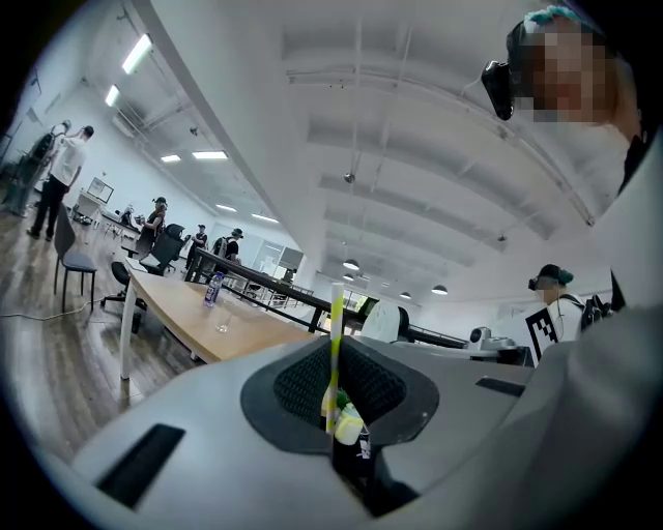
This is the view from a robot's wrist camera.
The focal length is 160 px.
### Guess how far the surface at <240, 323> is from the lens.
2.5 feet

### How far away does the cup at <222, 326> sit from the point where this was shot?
1.9 feet

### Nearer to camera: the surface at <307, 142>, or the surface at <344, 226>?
The surface at <307, 142>

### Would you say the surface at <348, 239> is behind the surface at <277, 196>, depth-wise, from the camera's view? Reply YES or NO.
YES

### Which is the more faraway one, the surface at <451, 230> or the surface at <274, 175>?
The surface at <451, 230>

